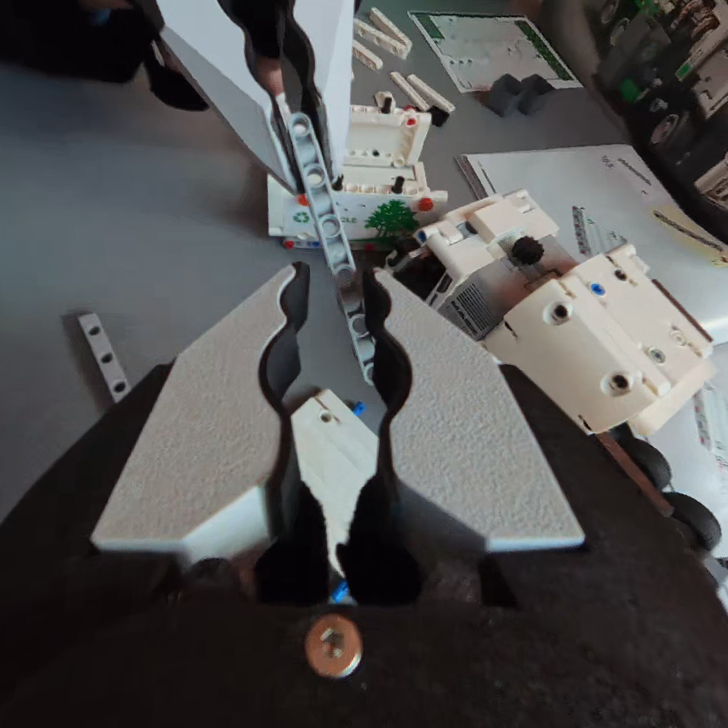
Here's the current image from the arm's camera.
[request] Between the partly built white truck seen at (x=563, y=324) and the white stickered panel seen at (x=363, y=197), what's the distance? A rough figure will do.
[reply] 5 in.
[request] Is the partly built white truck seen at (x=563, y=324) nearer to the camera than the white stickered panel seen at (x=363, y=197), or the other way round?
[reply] The partly built white truck.
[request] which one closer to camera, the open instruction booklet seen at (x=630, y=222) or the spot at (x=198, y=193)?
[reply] The spot at (x=198, y=193).
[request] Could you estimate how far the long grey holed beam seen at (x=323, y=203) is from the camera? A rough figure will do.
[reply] 6 in.
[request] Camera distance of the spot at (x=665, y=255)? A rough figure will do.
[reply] 14 in.
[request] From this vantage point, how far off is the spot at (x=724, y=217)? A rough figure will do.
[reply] 15 in.
